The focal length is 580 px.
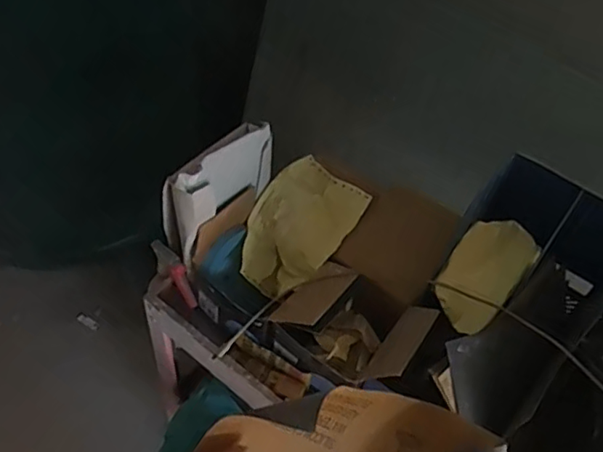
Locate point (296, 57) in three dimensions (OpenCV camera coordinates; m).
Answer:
(-0.011, -0.341, 1.178)

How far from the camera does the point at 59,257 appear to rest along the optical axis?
153.4 cm

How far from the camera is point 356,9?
3.612 feet

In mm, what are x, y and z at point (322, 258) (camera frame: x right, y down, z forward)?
(28, 44, 795)

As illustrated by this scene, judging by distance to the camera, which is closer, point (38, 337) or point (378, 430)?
point (378, 430)

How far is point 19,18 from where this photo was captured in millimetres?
1183

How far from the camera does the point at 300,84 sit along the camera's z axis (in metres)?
1.184

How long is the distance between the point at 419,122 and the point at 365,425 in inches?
33.67

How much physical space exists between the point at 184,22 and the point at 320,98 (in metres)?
0.526

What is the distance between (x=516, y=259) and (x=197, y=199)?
1.274 feet

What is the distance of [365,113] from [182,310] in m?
0.547

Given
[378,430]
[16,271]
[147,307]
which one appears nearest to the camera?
[378,430]

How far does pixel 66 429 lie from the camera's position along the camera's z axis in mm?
1671

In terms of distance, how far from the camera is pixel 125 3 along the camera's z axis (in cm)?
133.9

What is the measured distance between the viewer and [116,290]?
1634 millimetres

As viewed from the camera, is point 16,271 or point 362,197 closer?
point 362,197

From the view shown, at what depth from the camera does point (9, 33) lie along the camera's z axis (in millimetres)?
1204

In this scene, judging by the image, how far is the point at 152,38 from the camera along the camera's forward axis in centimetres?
145.5

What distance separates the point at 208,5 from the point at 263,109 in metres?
0.436

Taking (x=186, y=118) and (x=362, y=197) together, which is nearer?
(x=362, y=197)

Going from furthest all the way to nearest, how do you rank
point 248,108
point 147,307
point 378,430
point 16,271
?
1. point 16,271
2. point 248,108
3. point 147,307
4. point 378,430

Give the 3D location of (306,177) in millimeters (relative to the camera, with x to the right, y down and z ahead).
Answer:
(8, -70, 838)

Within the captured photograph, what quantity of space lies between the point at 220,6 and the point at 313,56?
1.573 ft
